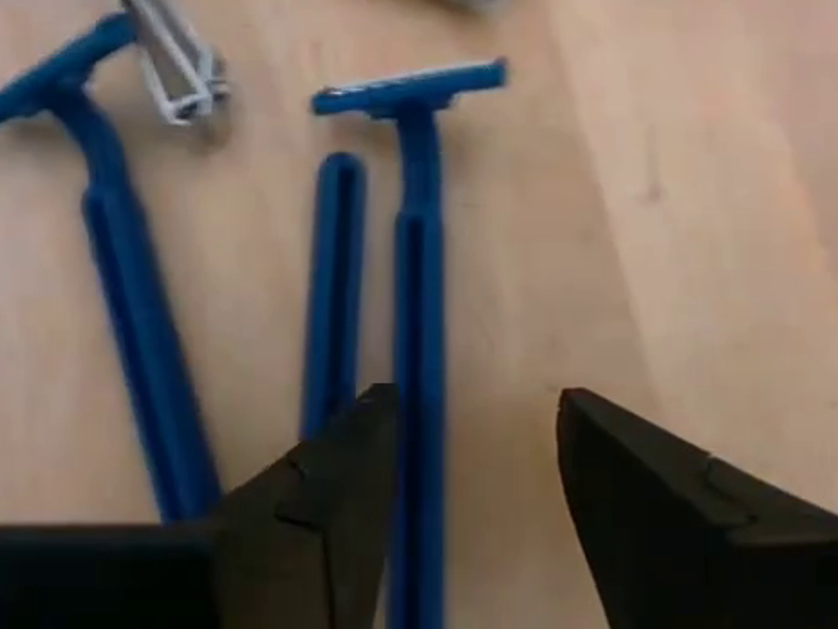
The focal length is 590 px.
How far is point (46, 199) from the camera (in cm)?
12.4
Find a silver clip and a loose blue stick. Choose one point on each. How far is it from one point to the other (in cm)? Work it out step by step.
Silver clip: pixel (170, 51), depth: about 12.4 cm
Loose blue stick: pixel (336, 288), depth: about 12.1 cm
Gap in the image plane: about 6.2 cm
Depth gap = 12.4 - 12.1 = 0.3 cm
Distance = sqrt(gap in the image plane^2 + depth gap^2) = sqrt(6.2^2 + 0.3^2) = 6.2 cm
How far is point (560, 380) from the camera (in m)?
0.123
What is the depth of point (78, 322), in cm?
12.0
